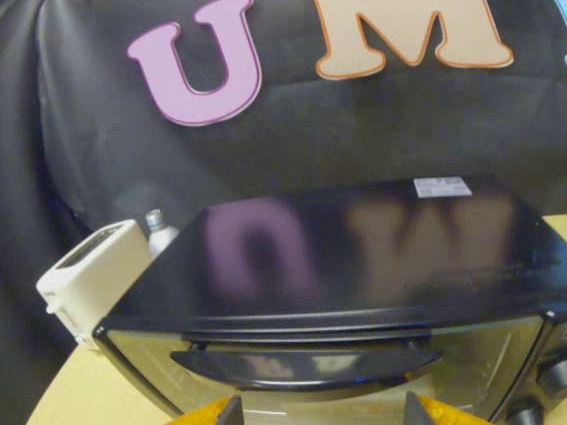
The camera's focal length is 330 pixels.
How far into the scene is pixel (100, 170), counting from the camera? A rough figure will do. 28 in or so.
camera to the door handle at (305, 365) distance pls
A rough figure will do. Roughly 5 in from the viewpoint.
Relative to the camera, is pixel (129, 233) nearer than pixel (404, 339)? No.
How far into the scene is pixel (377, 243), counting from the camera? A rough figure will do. Estimated at 8 in.
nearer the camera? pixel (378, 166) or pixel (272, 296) Pixel (272, 296), it seems.
